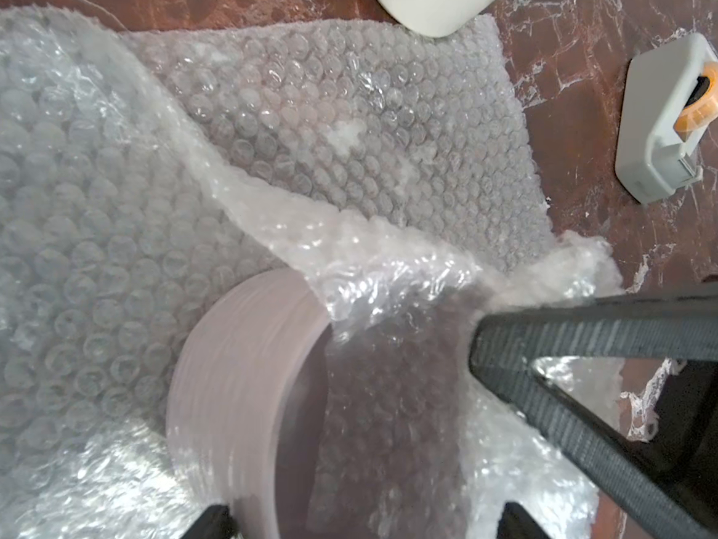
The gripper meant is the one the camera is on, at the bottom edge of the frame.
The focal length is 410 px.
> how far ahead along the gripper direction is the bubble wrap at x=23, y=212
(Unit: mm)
Looking down the gripper's axis, the fingertips are behind the bubble wrap at x=23, y=212 by 70 mm.
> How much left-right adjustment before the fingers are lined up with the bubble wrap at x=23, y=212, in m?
Taken left-right from the claw, the bubble wrap at x=23, y=212 is located 0.112 m to the left.
